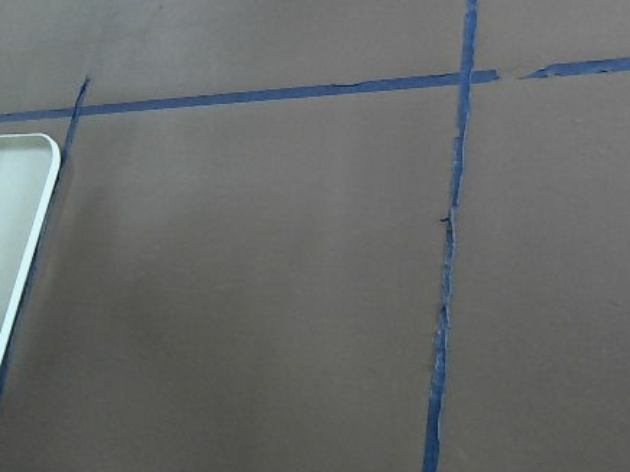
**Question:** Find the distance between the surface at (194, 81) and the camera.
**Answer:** 24.4 in.

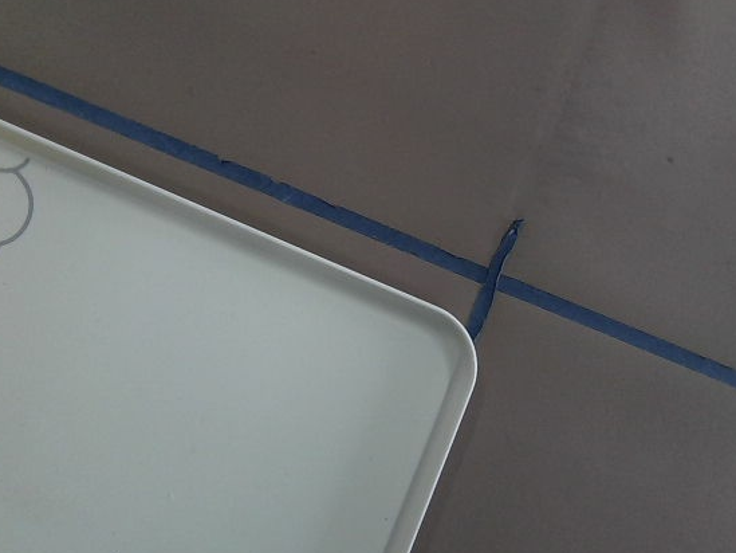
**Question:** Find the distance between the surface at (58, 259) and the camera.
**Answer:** 13.1 in.

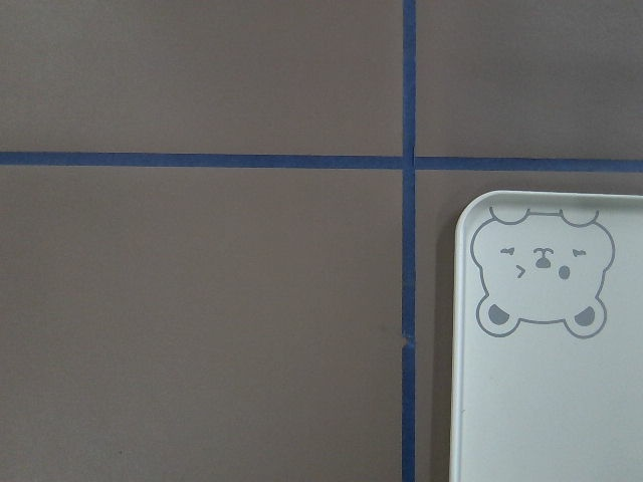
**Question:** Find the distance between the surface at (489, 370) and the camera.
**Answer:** 13.9 in.

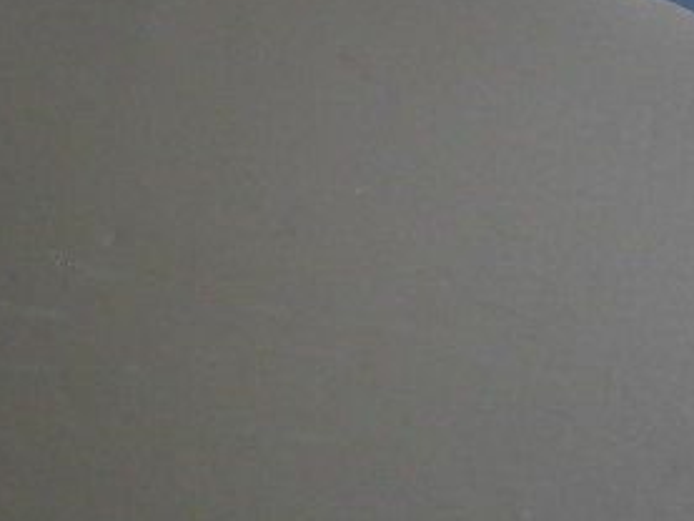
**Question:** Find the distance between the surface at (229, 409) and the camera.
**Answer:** 13.5 in.

